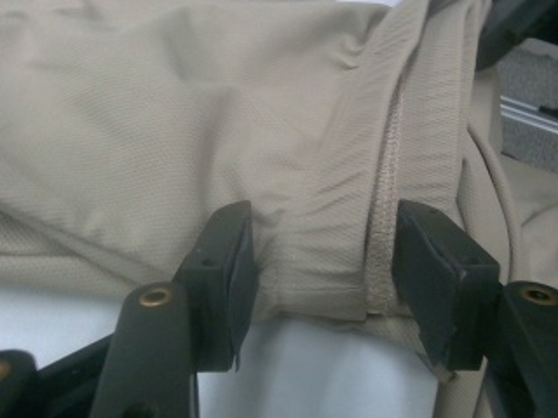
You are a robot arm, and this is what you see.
1. The stitched waistband at (354, 262): less than 50 mm from camera?
A: Yes
B: No
B
2. Next: depth of the spot at (260, 384) minus depth of the spot at (218, 319). Roughly is fine.
22 mm.
3. How far off is the stitched waistband at (354, 262) from the spot at (218, 319)?
A: 54 mm
B: 27 mm
C: 38 mm
C
4. Compute the depth difference, the spot at (403, 53) minus the spot at (91, 323).
A: 17 mm
B: 29 mm
B
5. How far from the camera would you say the spot at (426, 323) is?
A: 47 mm
B: 79 mm
B
